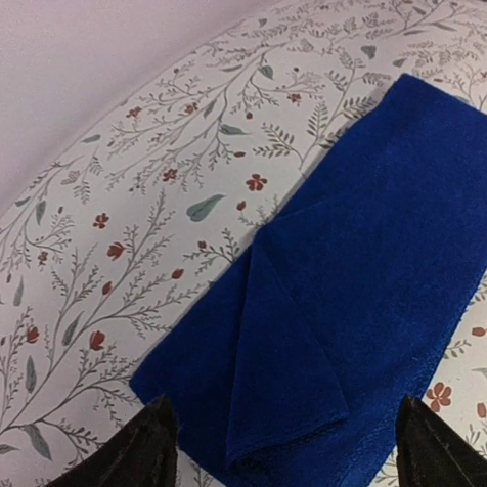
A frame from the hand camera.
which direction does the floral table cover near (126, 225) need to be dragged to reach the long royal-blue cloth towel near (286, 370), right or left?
right
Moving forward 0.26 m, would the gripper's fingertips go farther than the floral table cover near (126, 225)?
Yes.
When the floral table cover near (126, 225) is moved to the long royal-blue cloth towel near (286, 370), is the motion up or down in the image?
down
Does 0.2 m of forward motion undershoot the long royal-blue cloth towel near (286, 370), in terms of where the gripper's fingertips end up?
No.
